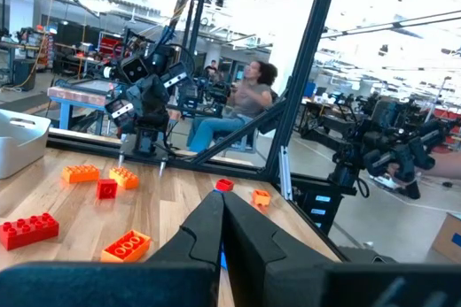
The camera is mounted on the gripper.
Question: Do you agree or disagree: the gripper isn't to the right of the orange block at pixel column 128, row 249 in the wrist camera image.
[A] agree
[B] disagree
Answer: [B] disagree

Question: If the robot pushed the red block at pixel column 21, row 233 sideways toward the orange block at pixel column 128, row 249, would it push to the left or right, as seen by the camera?
[A] right
[B] left
Answer: [A] right

Question: If you had to point to where the red block at pixel column 21, row 233 is, would you point right or left of centre?
[A] right
[B] left
Answer: [B] left

